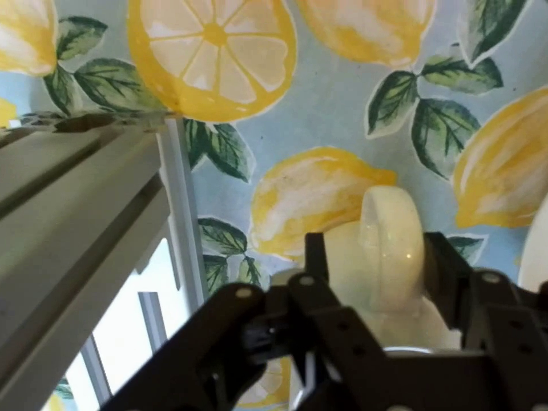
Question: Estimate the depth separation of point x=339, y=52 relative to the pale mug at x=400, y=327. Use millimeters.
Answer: 35 mm, approximately.

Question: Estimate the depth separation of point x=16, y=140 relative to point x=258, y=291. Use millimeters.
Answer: 75 mm, approximately.

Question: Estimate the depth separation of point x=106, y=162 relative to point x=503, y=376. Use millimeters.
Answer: 78 mm, approximately.

